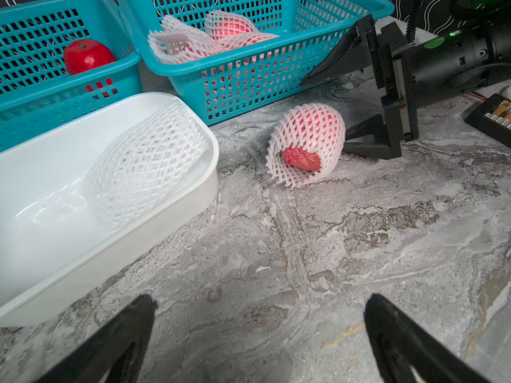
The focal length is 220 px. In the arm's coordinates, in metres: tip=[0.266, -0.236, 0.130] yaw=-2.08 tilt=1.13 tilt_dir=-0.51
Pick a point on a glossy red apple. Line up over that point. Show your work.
Glossy red apple: pixel (86, 53)
Going straight down, the gripper lands at: (261, 337)
Error right in the picture ≈ -0.261 m
Error up in the picture ≈ 0.325 m
Picture right, in the arm's axes = (cos(yaw), sin(yaw)) = (cos(-2.08), sin(-2.08)) = (-0.487, -0.873)
Picture up, in the arm's axes = (-sin(yaw), cos(yaw)) = (0.873, -0.487)
Move = error right · picture right + error up · picture up = -0.261 · (-0.487, -0.873) + 0.325 · (0.873, -0.487) = (0.411, 0.070) m
Goal = tip + move = (0.266, -0.236) + (0.411, 0.070) = (0.677, -0.166) m
Length of the move = √(0.411² + 0.070²) = 0.417 m
Lined up to begin with (within 0.02 m)? 0.417 ≥ 0.02, so no
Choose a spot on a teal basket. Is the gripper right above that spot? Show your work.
Teal basket: pixel (9, 109)
Going straight down, the gripper lands at: (261, 337)
Error right in the picture ≈ -0.244 m
Error up in the picture ≈ 0.165 m
Picture right, in the arm's axes = (cos(yaw), sin(yaw)) = (cos(-2.08), sin(-2.08)) = (-0.487, -0.873)
Picture up, in the arm's axes = (-sin(yaw), cos(yaw)) = (0.873, -0.487)
Move = error right · picture right + error up · picture up = -0.244 · (-0.487, -0.873) + 0.165 · (0.873, -0.487) = (0.263, 0.133) m
Goal = tip + move = (0.266, -0.236) + (0.263, 0.133) = (0.529, -0.103) m
Length of the move = √(0.263² + 0.133²) = 0.295 m
Lined up (within 0.02 m)? 0.295 ≥ 0.02, so no
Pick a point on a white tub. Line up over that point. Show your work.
White tub: pixel (33, 251)
Going straight down, the gripper lands at: (261, 337)
Error right in the picture ≈ -0.240 m
Error up in the picture ≈ 0.070 m
Picture right, in the arm's axes = (cos(yaw), sin(yaw)) = (cos(-2.08), sin(-2.08)) = (-0.487, -0.873)
Picture up, in the arm's axes = (-sin(yaw), cos(yaw)) = (0.873, -0.487)
Move = error right · picture right + error up · picture up = -0.240 · (-0.487, -0.873) + 0.070 · (0.873, -0.487) = (0.178, 0.175) m
Goal = tip + move = (0.266, -0.236) + (0.178, 0.175) = (0.444, -0.061) m
Length of the move = √(0.178² + 0.175²) = 0.250 m
Lined up to begin with (within 0.02 m)? 0.250 ≥ 0.02, so no
